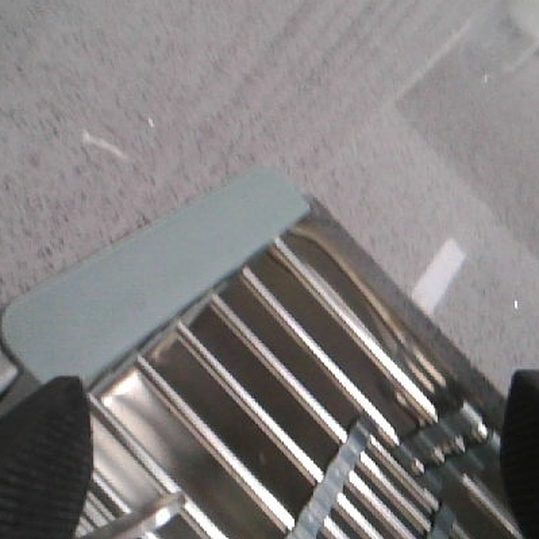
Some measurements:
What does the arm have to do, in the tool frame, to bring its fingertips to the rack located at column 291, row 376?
left: 0.1 in, down: 4.9 in and forward: 8.9 in
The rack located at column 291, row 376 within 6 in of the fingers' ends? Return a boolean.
false
